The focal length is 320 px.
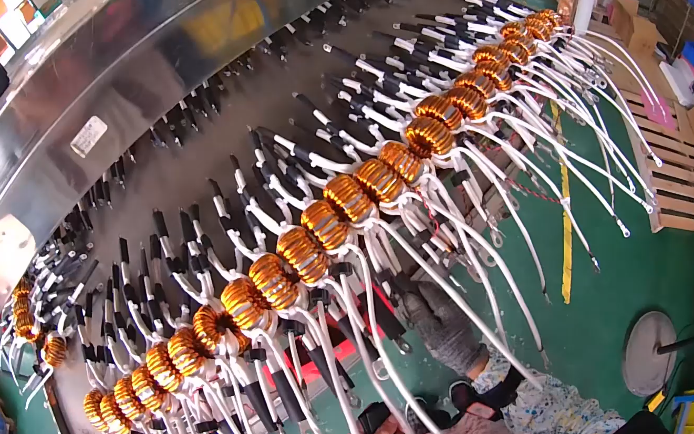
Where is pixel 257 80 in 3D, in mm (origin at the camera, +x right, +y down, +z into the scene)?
(-225, -347, 749)

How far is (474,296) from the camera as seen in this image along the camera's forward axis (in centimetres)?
118.0

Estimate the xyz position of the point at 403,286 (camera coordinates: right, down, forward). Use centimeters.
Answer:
(7.1, 8.8, 39.7)

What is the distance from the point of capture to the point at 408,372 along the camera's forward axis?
1158 mm

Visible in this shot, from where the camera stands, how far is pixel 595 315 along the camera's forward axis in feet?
3.437

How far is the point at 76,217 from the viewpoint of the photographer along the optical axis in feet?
1.980

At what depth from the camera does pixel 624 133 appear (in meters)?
0.438

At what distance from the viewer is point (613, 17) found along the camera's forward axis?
170.4 cm

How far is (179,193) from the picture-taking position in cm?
57.5

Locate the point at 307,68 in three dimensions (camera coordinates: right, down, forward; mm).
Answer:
(-88, -340, 681)

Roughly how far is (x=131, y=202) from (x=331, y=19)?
687 millimetres

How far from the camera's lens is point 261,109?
650 mm

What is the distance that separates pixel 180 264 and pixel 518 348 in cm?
125.7

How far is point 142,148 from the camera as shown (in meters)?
0.665
